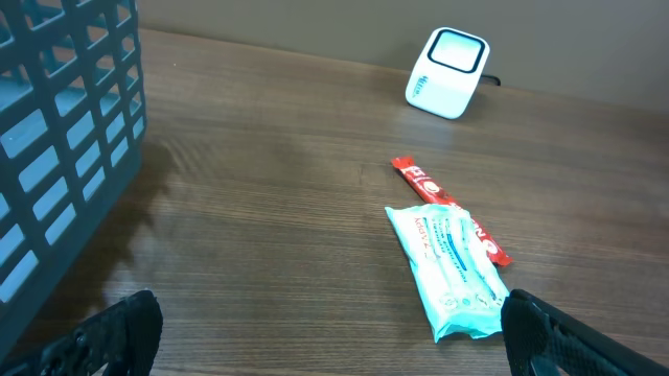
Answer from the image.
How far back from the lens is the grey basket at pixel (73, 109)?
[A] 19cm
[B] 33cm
A
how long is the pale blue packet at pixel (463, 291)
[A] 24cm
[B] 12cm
B
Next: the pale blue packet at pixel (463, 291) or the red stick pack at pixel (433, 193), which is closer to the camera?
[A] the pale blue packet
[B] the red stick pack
A
